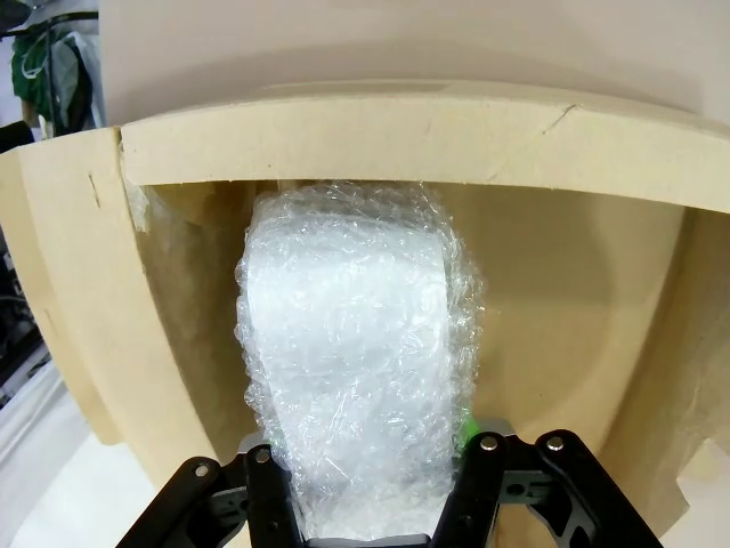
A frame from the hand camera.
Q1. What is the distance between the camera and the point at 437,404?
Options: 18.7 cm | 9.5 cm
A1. 9.5 cm

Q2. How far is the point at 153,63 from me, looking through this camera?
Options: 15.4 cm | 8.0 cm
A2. 15.4 cm

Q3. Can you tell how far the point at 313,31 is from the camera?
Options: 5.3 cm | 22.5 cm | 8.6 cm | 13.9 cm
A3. 13.9 cm

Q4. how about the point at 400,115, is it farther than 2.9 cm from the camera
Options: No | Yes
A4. Yes

